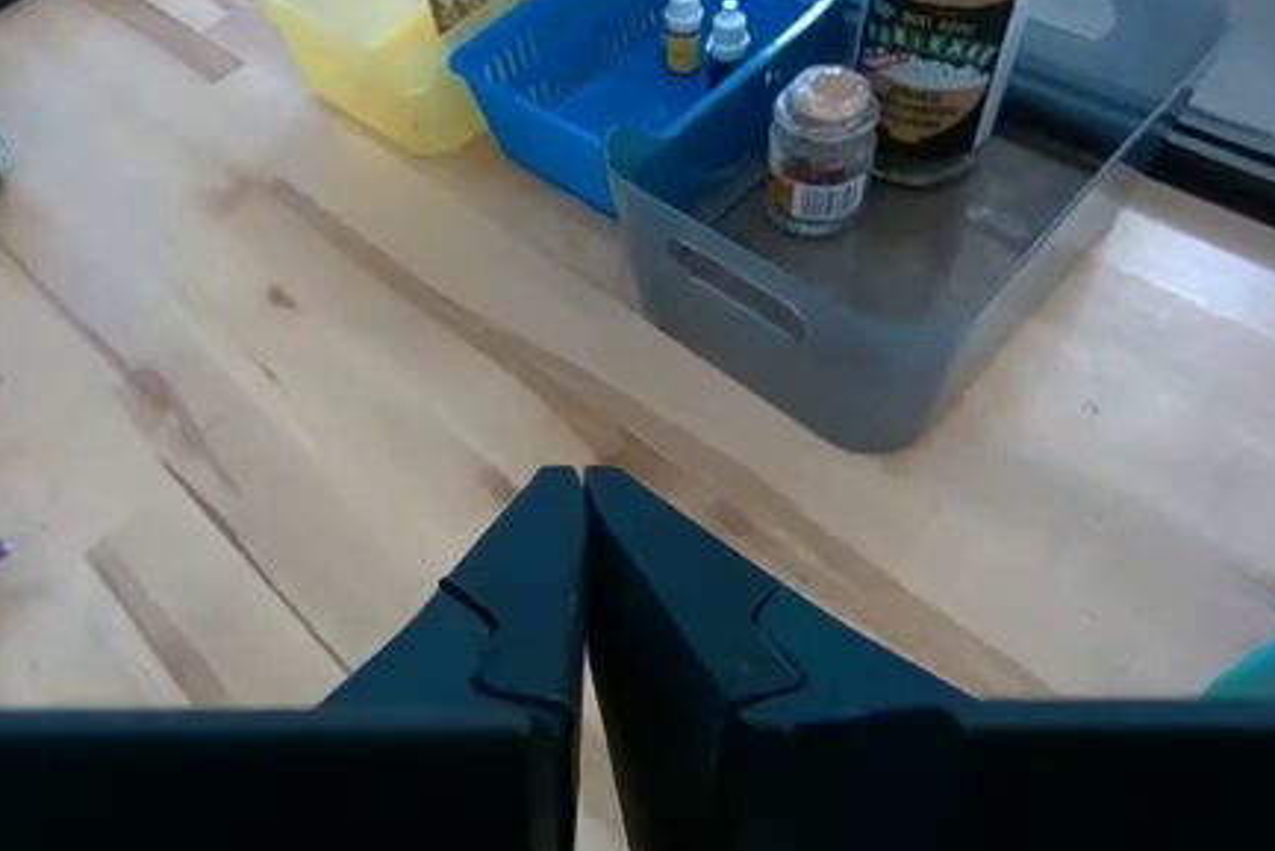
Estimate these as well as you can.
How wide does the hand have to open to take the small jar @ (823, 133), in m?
0.040 meters
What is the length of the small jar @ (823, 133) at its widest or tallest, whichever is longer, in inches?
2.6 inches
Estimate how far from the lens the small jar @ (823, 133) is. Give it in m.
0.358 meters
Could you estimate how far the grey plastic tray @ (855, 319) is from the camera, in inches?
10.9 inches
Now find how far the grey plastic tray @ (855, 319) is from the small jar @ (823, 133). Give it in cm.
11.0 centimeters
